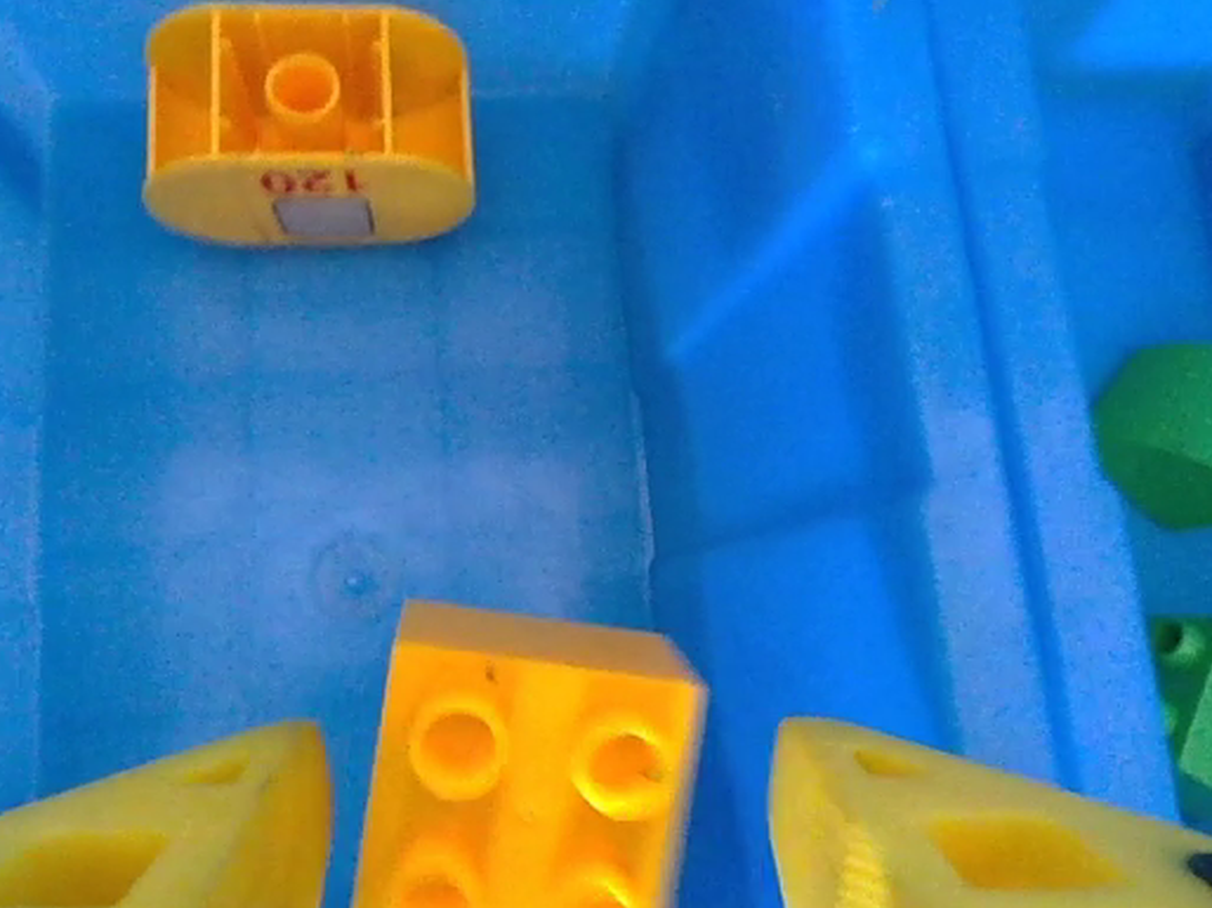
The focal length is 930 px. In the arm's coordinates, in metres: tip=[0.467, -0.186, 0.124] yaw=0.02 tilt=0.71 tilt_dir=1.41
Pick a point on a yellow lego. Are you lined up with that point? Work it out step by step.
Yellow lego: at (536, 748)
Going straight down, the gripper lands at: (549, 768)
Gap right in the image ≈ -0.002 m
Gap up in the image ≈ 0.002 m
Image right, in the arm's axes = (cos(yaw), sin(yaw)) = (cos(0.02), sin(0.02)) = (1.000, 0.020)
Image up, in the arm's axes = (-sin(yaw), cos(yaw)) = (-0.020, 1.000)
Move = gap right · image right + gap up · image up = -0.002 · (1.000, 0.020) + 0.002 · (-0.020, 1.000) = (-0.002, 0.002) m
Target = tip + move = (0.467, -0.186) + (-0.002, 0.002) = (0.465, -0.184) m
Distance to move = √((-0.002)² + 0.002²) = 0.003 m
Lined up (within 0.02 m)? 0.003 < 0.02, so yes
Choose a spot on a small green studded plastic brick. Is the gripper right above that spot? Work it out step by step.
Small green studded plastic brick: at (1189, 423)
Going straight down, the gripper lands at: (549, 768)
Gap right in the image ≈ 0.149 m
Gap up in the image ≈ 0.057 m
Image right, in the arm's axes = (cos(yaw), sin(yaw)) = (cos(0.02), sin(0.02)) = (1.000, 0.020)
Image up, in the arm's axes = (-sin(yaw), cos(yaw)) = (-0.020, 1.000)
Move = gap right · image right + gap up · image up = 0.149 · (1.000, 0.020) + 0.057 · (-0.020, 1.000) = (0.148, 0.060) m
Target = tip + move = (0.467, -0.186) + (0.148, 0.060) = (0.615, -0.126) m
Distance to move = √(0.148² + 0.060²) = 0.160 m
Lined up (within 0.02 m)? 0.160 ≥ 0.02, so no
